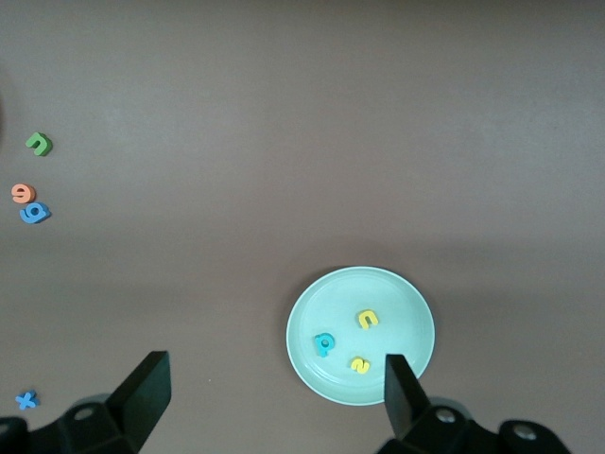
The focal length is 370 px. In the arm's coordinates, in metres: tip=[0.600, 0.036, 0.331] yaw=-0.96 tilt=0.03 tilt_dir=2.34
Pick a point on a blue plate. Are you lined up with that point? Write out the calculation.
Blue plate: at (328, 307)
Spot straight below the gripper: (301, 243)
Gap right in the image ≈ 0.036 m
Gap up in the image ≈ -0.090 m
Image right, in the arm's axes = (cos(yaw), sin(yaw)) = (cos(-0.96), sin(-0.96)) = (0.574, -0.819)
Image up, in the arm's axes = (-sin(yaw), cos(yaw)) = (0.819, 0.574)
Move = gap right * image right + gap up * image up = 0.036 * (0.574, -0.819) + (-0.090) * (0.819, 0.574) = (-0.053, -0.081) m
Target = tip + move = (0.600, 0.036) + (-0.053, -0.081) = (0.547, -0.045) m
Length of the move = sqrt((-0.053)^2 + (-0.081)^2) = 0.097 m
Lined up (within 0.02 m)? 0.097 >= 0.02, so no
